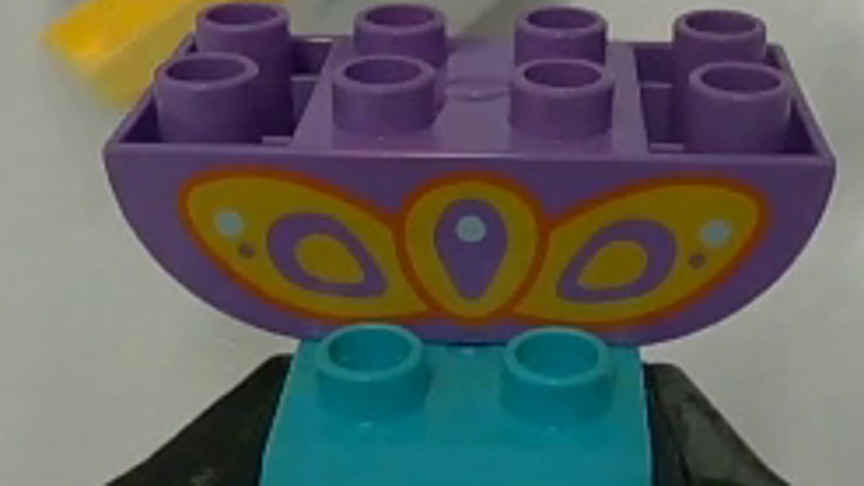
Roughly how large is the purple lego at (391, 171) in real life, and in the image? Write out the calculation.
Actual size ≈ 6.2 cm
Edge pixels: (106, 166), (830, 181)
Apparent size = √((830 - 106)² + (181 - 166)²) = 724 px
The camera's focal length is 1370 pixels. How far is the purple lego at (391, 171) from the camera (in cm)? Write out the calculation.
Depth = focal length × actual size / apparent size = 1370 × 6.2 / 724 = 11.7 cm
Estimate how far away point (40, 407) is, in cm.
38.8
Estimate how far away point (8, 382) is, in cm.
39.1
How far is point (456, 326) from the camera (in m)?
0.124
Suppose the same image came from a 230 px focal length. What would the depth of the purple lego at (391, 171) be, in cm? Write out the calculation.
Depth = focal length × actual size / apparent size = 230 × 6.2 / 724 = 2.0 cm
